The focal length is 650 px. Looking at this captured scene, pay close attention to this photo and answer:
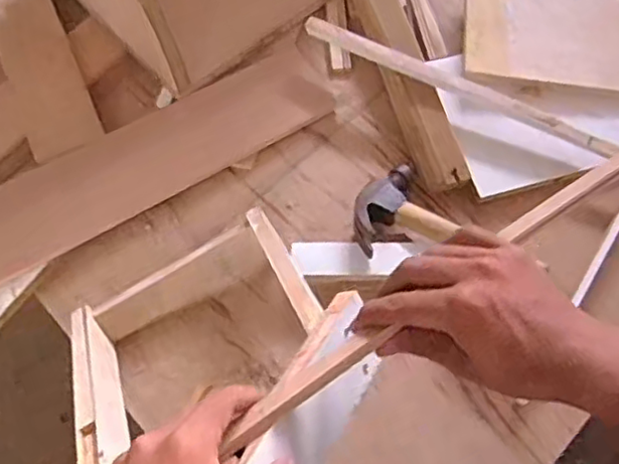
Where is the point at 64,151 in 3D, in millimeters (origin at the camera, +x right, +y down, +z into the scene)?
(-290, -98, 798)

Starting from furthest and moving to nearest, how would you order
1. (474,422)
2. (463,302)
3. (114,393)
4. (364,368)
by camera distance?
(474,422) → (114,393) → (364,368) → (463,302)

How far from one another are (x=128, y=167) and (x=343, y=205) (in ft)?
0.88

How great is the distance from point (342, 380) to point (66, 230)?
43.5cm

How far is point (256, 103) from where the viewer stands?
32.72 inches

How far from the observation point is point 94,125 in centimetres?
81.3

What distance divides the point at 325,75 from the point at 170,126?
0.21 metres

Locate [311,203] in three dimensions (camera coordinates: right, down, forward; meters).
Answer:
(0.003, -0.034, 0.776)

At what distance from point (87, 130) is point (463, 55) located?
0.48 m

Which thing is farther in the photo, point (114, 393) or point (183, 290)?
point (183, 290)

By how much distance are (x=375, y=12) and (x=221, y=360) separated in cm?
47.4

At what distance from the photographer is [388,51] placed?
2.621 ft

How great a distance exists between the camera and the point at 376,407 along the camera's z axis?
66.8cm

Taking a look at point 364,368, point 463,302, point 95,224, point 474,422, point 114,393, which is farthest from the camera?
point 95,224

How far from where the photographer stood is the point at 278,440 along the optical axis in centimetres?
43.1

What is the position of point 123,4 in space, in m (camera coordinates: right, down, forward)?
(-0.215, -0.264, 0.752)

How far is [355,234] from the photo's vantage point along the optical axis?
0.72 m

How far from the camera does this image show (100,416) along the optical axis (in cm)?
54.0

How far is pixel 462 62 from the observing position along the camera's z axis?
2.635 feet

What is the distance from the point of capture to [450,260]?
426 mm

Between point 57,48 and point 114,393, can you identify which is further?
point 57,48

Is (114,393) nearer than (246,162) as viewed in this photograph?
Yes

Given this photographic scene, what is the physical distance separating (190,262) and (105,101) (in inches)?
10.21
